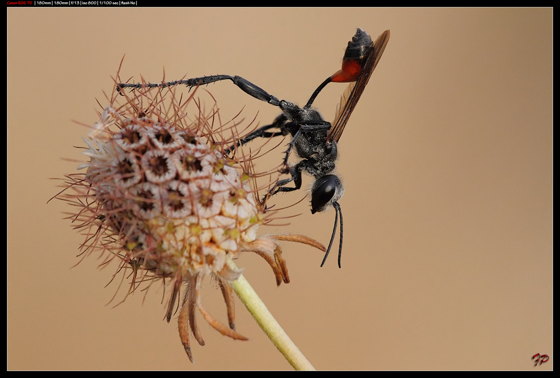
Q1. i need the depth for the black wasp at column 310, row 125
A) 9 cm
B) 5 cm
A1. B) 5 cm

